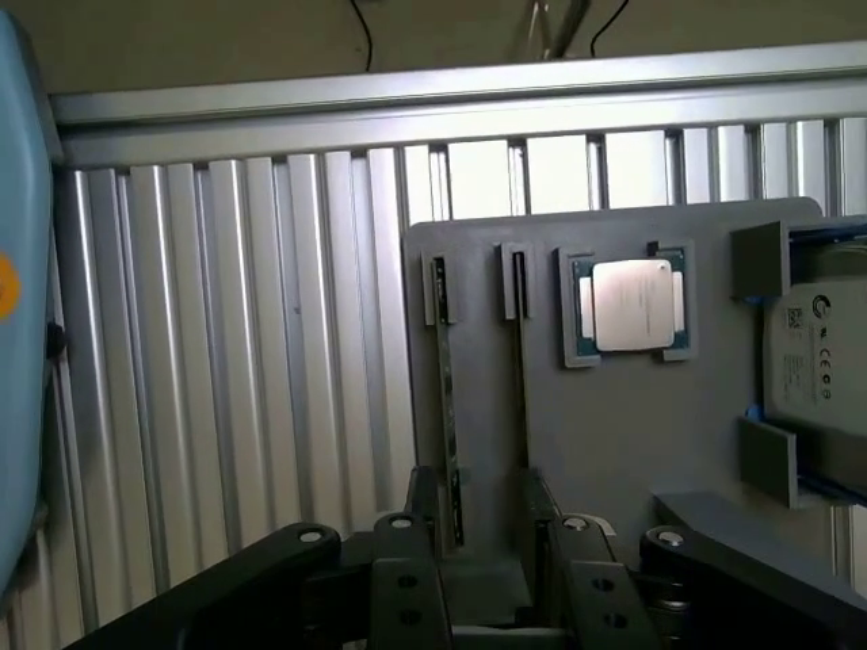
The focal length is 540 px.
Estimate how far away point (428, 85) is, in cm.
26.6
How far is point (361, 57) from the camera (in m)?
1.081
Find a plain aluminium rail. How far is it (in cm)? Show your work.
Pixel: (835, 60)
Opposite edges: (459, 69), (461, 101)
Size in pixels = √((461 - 459)² + (101 - 69)²) = 32 px
Real size ≈ 1.6 cm
Distance from the camera = focal length × real size / size in pixels = 540 × 1.6 / 32 = 27.0 cm
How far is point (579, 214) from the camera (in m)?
0.262
